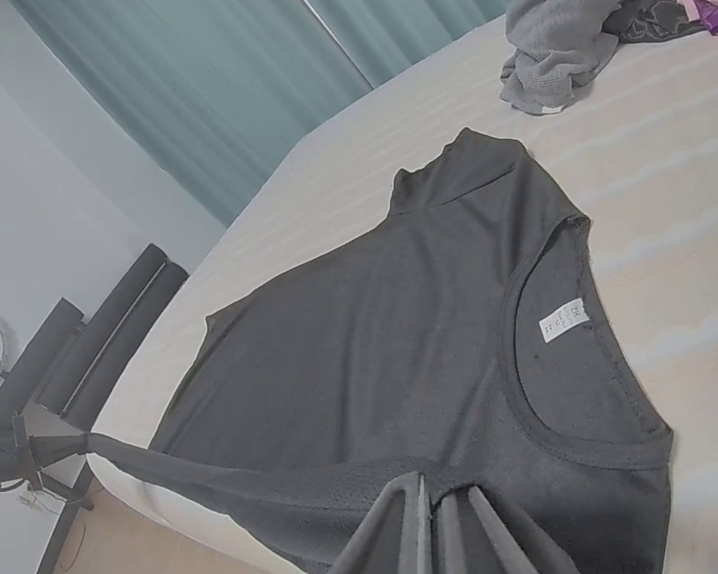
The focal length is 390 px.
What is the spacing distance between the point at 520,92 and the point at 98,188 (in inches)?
102.85

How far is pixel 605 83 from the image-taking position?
366mm

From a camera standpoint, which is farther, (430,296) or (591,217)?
(430,296)

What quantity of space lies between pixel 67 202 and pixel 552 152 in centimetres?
269.4

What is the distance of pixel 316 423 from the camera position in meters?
0.323

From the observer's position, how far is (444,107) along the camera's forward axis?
0.672 m

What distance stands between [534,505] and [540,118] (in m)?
0.418

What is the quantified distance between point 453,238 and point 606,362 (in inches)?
7.87

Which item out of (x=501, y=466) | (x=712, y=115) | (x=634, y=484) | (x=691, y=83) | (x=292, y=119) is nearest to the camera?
(x=634, y=484)

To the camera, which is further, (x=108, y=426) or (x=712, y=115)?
(x=108, y=426)

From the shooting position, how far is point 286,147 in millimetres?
2194

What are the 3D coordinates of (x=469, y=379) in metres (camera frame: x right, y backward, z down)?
(0.072, -0.245, 0.061)

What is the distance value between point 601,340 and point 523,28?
1.414ft

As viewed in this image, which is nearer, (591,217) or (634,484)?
(634,484)

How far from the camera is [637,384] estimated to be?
0.538ft

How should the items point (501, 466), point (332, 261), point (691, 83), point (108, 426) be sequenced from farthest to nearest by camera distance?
point (108, 426)
point (332, 261)
point (691, 83)
point (501, 466)

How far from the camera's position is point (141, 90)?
213.8cm

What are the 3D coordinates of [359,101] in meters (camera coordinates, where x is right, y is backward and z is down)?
(-0.011, -1.440, -0.728)

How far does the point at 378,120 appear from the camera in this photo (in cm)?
94.8

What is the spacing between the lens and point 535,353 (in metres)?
0.223

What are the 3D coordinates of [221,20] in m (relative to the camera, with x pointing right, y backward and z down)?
(-0.740, -1.703, -1.335)

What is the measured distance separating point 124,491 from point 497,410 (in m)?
0.663

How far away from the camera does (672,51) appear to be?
31.5 cm
